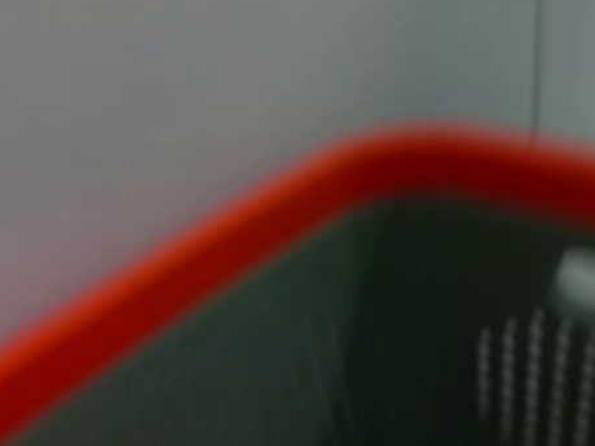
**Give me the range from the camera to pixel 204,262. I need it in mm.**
249 mm

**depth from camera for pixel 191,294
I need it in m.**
0.247 m

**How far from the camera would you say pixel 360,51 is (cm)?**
30.9 cm

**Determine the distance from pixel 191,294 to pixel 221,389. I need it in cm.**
4.1 cm

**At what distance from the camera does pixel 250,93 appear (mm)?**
275 mm

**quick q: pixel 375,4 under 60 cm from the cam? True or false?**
true

